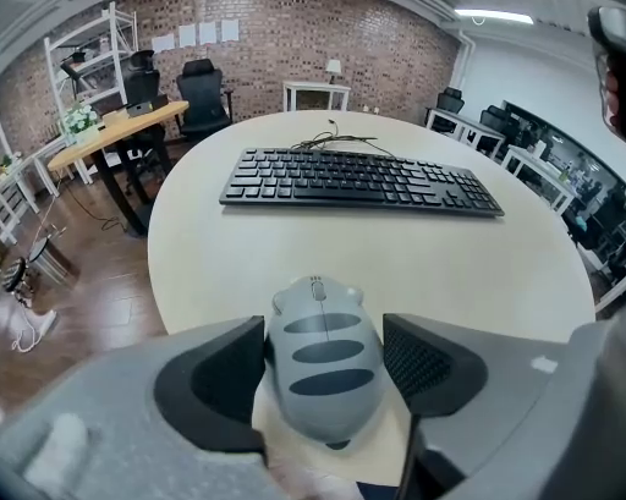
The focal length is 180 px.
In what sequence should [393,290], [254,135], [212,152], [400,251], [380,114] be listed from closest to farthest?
[393,290], [400,251], [212,152], [254,135], [380,114]

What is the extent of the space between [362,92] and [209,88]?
95.61 inches

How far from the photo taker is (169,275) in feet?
0.497

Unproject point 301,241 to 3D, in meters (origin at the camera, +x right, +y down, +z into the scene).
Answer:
(-0.012, -0.009, 0.187)

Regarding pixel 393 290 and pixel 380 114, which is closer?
pixel 393 290

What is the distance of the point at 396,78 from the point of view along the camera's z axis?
2.262m

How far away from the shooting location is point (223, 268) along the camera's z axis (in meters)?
0.162

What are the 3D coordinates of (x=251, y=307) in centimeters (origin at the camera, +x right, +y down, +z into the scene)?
(-5.0, 4.7, 14.4)

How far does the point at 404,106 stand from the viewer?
2.750m

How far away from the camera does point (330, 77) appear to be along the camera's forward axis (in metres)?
2.083

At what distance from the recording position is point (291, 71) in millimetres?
1882

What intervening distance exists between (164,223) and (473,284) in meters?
0.364

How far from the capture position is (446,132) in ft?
8.193

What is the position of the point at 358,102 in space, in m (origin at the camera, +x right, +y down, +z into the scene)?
(0.789, -2.555, 2.512)

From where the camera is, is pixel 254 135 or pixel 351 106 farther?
pixel 351 106

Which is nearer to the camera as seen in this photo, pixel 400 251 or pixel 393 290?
pixel 393 290

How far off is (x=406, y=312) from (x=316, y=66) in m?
3.238

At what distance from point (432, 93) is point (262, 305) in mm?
4832

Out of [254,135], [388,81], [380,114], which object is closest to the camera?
[254,135]

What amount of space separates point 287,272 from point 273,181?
12.0 cm

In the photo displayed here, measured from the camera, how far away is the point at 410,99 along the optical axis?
2.637 meters

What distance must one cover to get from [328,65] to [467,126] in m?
2.016

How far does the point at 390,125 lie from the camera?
22.40 inches
